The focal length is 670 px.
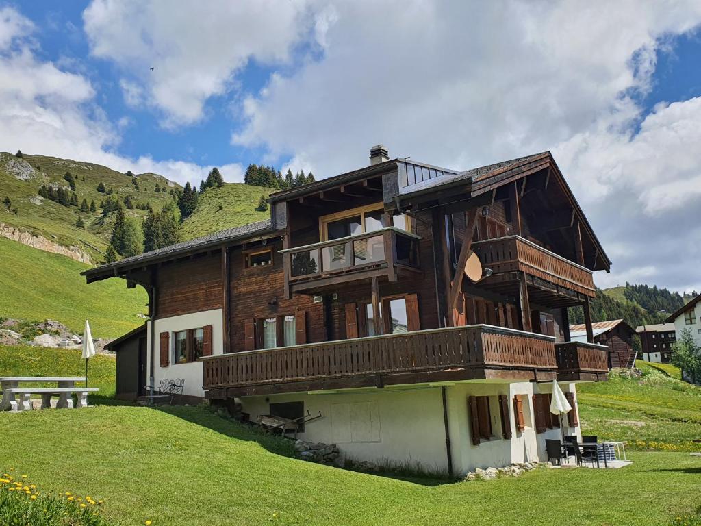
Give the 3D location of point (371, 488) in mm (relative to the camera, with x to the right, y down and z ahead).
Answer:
(443, 4789, 14281)

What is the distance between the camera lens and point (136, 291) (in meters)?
75.0

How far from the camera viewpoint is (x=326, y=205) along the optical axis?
75.5 feet

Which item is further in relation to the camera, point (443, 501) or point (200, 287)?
point (200, 287)

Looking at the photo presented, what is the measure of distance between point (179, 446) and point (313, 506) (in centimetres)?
454

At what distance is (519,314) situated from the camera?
24719 millimetres

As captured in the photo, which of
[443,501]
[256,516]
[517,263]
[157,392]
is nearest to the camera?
[256,516]

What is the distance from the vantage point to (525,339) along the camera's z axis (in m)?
19.2

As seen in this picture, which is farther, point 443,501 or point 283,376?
point 283,376

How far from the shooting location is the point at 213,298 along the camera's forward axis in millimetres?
24969

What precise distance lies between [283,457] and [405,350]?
13.7 feet

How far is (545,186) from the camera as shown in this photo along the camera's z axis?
24.3 meters

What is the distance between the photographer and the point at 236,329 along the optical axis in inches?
960

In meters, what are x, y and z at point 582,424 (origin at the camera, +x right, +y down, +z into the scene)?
(11.60, 8.07, 33.69)

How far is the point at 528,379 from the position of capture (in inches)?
752

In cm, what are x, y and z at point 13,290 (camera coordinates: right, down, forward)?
(-2733, 219, 5453)

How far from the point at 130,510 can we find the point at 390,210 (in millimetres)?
11808

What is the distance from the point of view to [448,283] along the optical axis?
19.6 meters

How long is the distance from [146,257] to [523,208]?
48.6ft

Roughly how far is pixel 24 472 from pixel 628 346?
76.3 m

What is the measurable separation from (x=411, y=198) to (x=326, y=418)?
734cm

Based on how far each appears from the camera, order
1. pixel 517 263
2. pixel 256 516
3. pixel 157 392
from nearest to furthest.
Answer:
1. pixel 256 516
2. pixel 517 263
3. pixel 157 392

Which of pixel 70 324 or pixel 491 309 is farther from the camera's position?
pixel 70 324
